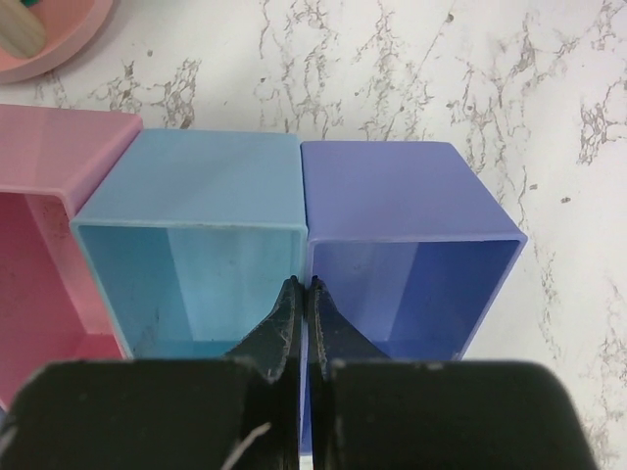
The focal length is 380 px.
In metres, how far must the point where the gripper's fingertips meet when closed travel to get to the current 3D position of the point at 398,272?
0.090

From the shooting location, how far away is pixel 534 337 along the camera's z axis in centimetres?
29.7

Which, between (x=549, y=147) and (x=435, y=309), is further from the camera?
(x=549, y=147)

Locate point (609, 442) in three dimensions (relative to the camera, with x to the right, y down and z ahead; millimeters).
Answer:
(235, 162, 299)

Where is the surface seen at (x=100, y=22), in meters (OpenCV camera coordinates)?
(-0.146, -0.148, 0.262)

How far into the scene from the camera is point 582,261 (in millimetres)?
302

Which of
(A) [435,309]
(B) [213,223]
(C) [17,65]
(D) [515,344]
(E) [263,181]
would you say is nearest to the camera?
(B) [213,223]

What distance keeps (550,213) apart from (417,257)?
0.157 meters

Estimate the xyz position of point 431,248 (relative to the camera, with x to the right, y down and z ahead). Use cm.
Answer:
(6.4, 0.7, 20.3)

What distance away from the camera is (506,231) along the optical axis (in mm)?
129

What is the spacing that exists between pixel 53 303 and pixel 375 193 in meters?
0.202

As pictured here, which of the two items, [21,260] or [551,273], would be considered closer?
[21,260]

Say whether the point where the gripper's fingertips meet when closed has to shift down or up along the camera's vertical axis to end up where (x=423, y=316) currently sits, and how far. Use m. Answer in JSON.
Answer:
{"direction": "down", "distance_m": 0.023}

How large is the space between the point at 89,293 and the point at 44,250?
4.2 centimetres

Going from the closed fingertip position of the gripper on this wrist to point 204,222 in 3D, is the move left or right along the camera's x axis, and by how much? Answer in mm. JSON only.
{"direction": "left", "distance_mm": 32}

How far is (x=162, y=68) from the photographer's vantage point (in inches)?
11.04

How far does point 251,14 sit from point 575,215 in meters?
0.298

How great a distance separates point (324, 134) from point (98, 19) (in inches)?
6.86

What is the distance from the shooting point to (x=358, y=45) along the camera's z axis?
0.961ft

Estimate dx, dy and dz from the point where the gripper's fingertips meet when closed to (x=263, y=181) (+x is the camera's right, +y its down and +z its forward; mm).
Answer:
(-17, -42, 1)

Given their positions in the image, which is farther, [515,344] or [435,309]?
[515,344]

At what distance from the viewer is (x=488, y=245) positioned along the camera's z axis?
155 millimetres

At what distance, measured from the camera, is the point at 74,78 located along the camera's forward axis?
10.84 inches

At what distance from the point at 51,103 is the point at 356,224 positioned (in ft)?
0.871

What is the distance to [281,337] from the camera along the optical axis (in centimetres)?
9.0

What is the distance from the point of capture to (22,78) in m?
0.258

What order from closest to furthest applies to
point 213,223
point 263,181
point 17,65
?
point 213,223 < point 263,181 < point 17,65
